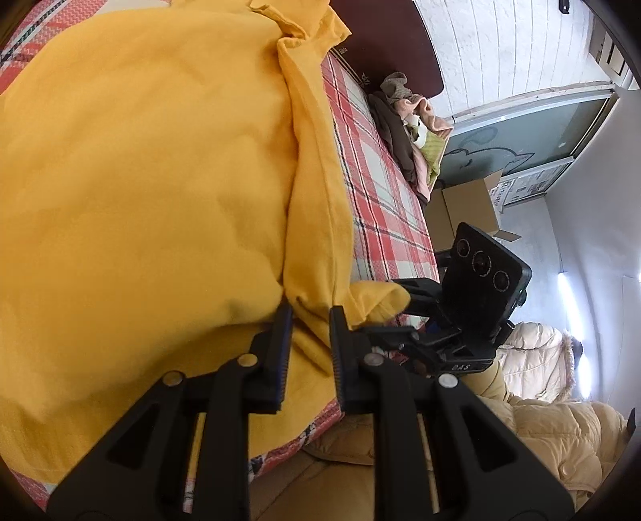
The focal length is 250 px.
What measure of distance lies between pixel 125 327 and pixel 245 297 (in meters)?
0.056

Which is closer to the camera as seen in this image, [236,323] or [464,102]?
[236,323]

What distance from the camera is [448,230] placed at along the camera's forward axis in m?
1.338

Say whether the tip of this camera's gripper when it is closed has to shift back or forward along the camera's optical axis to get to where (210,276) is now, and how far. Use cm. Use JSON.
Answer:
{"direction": "back", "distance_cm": 3.2}

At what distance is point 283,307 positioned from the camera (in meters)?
0.119

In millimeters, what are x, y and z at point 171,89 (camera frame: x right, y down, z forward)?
(-75, -88, 92)

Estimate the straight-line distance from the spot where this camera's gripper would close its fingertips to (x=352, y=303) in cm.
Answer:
2.8

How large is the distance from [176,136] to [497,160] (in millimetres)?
1534

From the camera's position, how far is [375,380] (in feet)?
0.232

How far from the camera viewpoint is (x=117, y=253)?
6.9cm

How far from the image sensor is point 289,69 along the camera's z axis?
0.160 meters

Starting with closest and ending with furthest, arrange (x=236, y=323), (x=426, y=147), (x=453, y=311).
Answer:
(x=236, y=323) < (x=453, y=311) < (x=426, y=147)

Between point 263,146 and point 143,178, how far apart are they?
0.263 ft

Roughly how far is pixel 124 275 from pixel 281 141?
0.416ft

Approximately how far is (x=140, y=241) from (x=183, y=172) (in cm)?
3.8

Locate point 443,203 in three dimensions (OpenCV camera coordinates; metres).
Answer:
(0.788, -0.318, 1.317)

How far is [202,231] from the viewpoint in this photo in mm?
100

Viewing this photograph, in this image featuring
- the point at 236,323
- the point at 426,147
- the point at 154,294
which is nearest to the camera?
the point at 154,294

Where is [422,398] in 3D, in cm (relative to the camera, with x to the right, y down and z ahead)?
(3.5, 4.5, 6.4)

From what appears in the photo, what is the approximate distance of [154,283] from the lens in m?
0.080

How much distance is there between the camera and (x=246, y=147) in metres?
0.129

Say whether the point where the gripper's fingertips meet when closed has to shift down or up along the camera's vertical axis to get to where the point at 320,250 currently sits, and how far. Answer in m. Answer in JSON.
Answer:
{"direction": "up", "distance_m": 0.038}

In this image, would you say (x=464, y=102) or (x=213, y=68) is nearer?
(x=213, y=68)

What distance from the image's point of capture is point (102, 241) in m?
0.065

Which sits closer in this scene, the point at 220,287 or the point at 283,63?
the point at 220,287

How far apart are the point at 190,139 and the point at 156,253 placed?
5.9 centimetres

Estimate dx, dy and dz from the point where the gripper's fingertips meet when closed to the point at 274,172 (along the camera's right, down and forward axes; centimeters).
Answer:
(-2.3, -8.6, 1.2)
